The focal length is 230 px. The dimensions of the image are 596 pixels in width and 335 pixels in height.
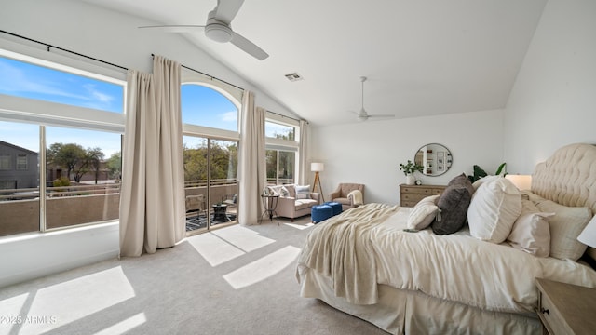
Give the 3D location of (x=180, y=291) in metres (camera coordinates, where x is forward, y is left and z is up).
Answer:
(2.45, 1.26, -1.33)

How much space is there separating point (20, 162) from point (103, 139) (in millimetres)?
864

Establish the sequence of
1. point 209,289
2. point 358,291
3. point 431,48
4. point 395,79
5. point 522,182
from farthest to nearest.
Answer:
point 395,79
point 431,48
point 522,182
point 209,289
point 358,291

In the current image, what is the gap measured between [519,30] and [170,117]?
528cm

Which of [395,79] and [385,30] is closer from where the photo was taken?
[385,30]

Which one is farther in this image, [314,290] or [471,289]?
[314,290]

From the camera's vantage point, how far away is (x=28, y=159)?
9.20 ft

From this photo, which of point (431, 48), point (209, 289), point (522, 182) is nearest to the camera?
point (209, 289)

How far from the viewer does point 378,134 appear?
662cm

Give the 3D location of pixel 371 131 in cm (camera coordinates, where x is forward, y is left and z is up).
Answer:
(674, -215, 105)

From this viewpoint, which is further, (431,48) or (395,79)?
(395,79)

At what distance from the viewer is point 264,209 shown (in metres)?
5.70

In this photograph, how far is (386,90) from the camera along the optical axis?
500cm

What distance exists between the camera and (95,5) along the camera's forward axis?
3.14 m

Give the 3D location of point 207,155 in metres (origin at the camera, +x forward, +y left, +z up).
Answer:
(4.73, 1.87, 0.24)

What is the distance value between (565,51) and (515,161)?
2528 millimetres

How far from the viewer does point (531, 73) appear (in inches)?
129

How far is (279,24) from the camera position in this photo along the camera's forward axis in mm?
3447

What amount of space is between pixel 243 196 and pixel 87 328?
334 centimetres

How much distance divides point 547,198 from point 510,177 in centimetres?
117

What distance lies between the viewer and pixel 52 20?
9.25 ft

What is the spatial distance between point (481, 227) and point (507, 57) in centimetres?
347

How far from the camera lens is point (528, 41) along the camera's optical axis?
3.29 m
